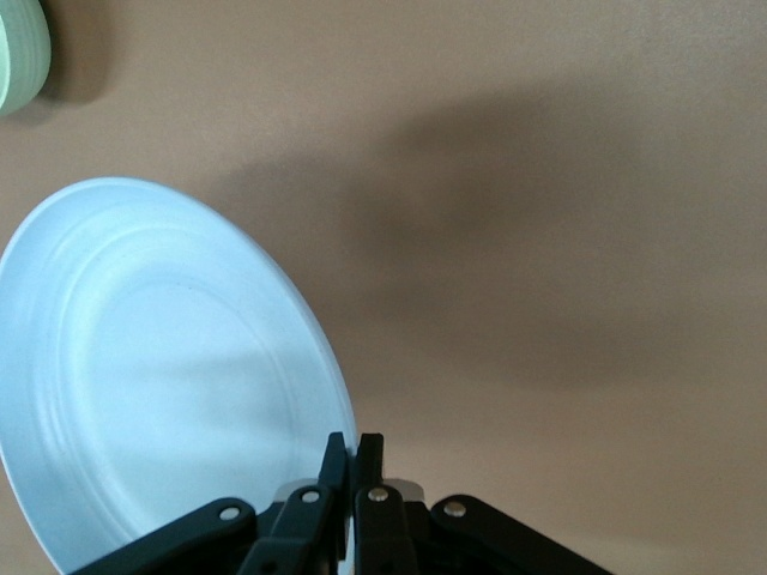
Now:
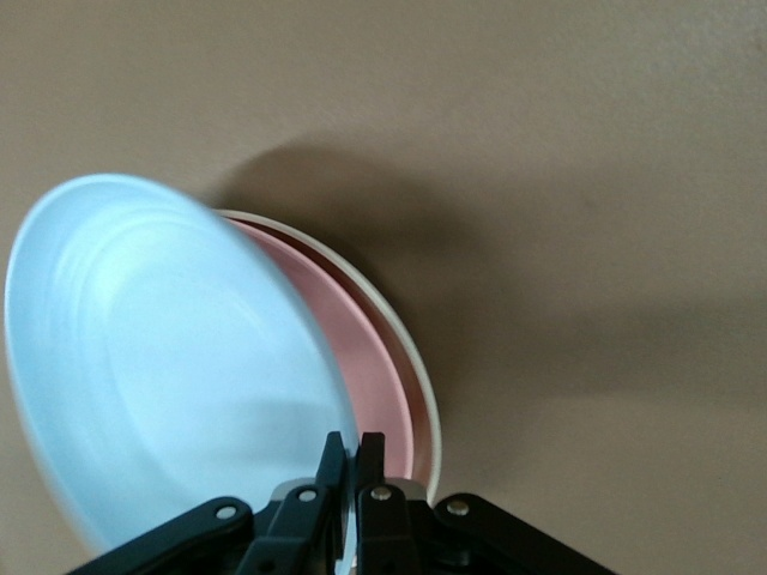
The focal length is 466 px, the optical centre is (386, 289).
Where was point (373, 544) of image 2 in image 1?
on the gripper
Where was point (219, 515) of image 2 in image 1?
on the gripper
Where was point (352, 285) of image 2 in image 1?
hidden
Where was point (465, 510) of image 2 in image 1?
on the gripper
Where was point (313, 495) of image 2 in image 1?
on the gripper
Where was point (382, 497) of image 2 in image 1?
on the gripper
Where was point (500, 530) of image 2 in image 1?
on the gripper
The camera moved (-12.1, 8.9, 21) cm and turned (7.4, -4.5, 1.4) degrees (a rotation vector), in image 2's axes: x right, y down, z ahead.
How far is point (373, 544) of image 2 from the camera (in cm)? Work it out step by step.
Match in image 1: it moves with the camera, so can't triangulate
Depth: about 9.1 cm
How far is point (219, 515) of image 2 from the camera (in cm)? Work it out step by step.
Match in image 1: it moves with the camera, so can't triangulate
Depth: about 10.7 cm
